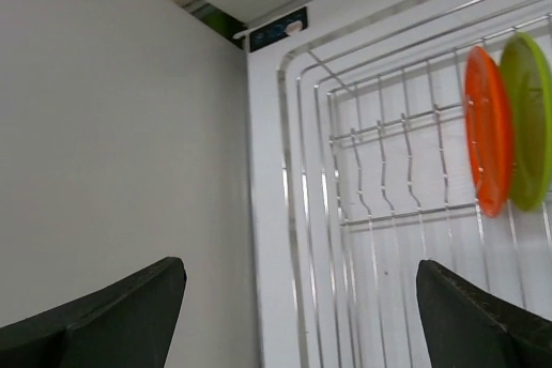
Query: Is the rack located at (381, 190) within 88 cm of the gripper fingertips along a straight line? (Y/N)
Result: Y
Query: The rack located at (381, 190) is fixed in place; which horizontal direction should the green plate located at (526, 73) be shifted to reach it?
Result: left
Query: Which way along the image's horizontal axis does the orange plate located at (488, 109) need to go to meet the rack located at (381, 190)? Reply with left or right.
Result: left
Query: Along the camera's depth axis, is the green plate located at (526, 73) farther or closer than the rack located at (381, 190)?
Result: closer
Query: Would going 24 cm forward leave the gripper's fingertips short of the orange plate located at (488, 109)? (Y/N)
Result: N
